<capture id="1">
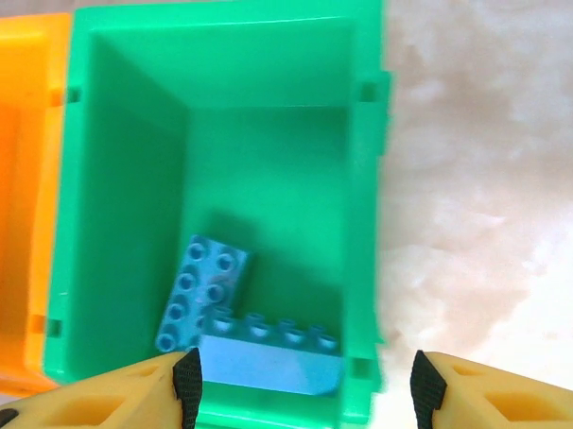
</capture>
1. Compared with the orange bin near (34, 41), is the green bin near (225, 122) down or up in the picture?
down
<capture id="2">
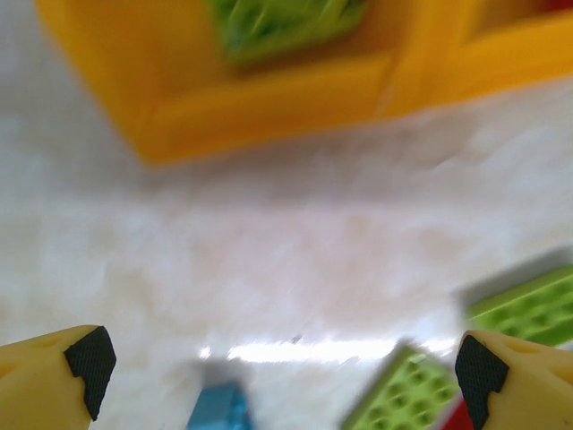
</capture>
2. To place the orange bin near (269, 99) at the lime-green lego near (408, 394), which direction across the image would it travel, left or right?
right
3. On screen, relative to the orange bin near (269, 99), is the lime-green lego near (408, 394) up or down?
down
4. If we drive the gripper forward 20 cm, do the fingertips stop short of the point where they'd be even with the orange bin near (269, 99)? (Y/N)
N
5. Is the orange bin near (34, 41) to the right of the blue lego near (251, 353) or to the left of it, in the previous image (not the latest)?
left
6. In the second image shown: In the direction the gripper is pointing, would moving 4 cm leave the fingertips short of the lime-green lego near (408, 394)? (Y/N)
Y
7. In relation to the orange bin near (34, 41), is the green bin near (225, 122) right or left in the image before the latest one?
right
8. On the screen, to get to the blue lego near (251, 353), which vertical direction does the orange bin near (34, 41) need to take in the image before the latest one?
down
